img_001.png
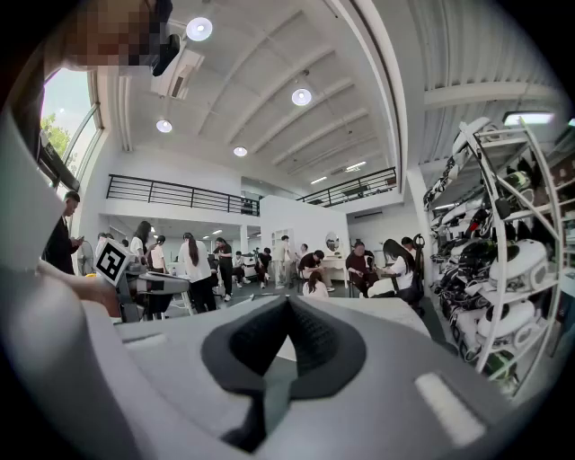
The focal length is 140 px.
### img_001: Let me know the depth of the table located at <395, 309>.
0.60 metres.

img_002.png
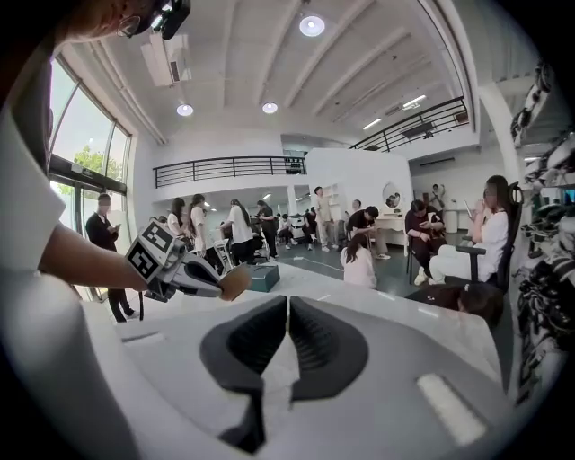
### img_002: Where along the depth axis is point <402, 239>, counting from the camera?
2.52 metres.

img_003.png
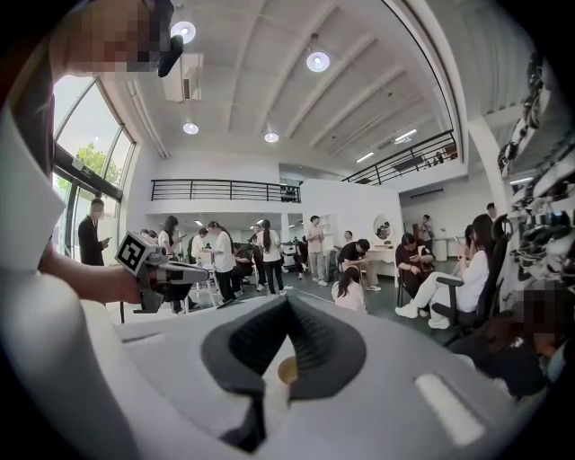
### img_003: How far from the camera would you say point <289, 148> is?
6.60 metres.

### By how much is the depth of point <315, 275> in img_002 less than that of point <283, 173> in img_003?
6.65 metres.

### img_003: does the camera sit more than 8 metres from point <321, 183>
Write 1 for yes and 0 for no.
0

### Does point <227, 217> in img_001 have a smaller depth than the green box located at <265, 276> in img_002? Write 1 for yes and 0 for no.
0

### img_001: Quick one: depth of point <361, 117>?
4.44 metres.

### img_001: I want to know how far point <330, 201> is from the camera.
6.10 metres.

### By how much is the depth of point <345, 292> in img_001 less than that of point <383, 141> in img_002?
1.00 metres.

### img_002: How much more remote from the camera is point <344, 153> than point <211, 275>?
3.45 metres.

